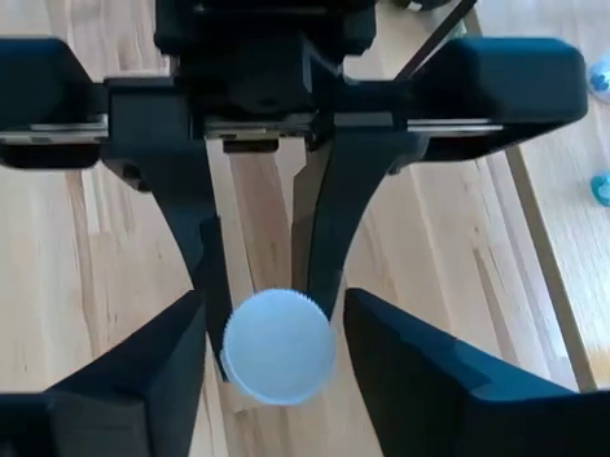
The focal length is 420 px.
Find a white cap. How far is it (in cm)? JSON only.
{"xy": [279, 337], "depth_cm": 9.7}
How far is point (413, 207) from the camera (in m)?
0.407
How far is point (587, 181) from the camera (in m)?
0.267
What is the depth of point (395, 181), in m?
0.409
